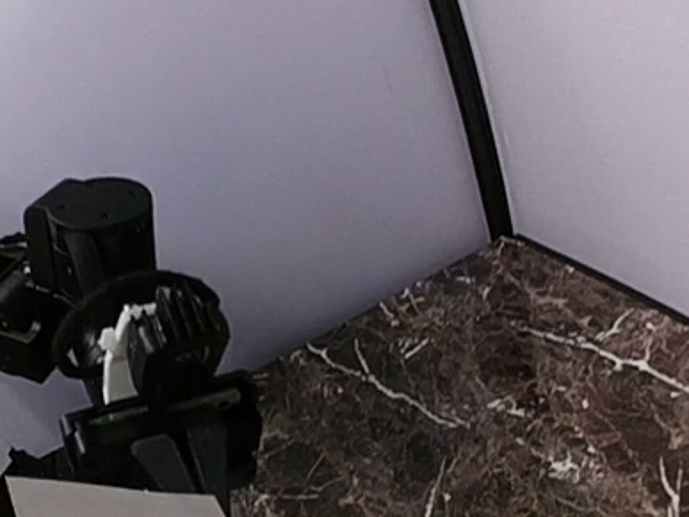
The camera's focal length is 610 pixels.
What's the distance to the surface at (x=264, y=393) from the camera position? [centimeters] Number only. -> 75.9
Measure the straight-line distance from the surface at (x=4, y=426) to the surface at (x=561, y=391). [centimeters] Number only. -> 71.6
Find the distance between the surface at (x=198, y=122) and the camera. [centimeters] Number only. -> 72.8
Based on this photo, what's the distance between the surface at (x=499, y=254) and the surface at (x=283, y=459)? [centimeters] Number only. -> 44.0
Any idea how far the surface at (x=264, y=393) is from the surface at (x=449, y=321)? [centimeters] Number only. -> 25.4
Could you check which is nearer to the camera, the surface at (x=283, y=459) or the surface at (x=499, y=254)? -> surface at (x=283, y=459)
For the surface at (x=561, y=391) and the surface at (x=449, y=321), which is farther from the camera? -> surface at (x=449, y=321)
